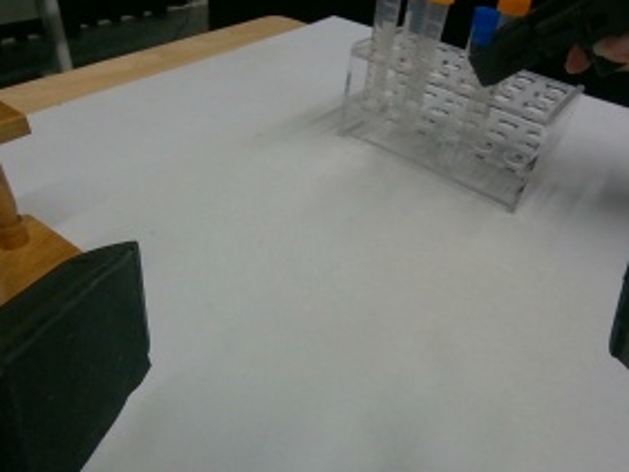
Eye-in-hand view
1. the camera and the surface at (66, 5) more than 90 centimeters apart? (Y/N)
Y.
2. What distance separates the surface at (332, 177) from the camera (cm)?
35.1 centimeters.
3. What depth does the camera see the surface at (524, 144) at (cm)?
31.6 centimeters.
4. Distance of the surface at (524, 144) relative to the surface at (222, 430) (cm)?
25.5 centimeters.
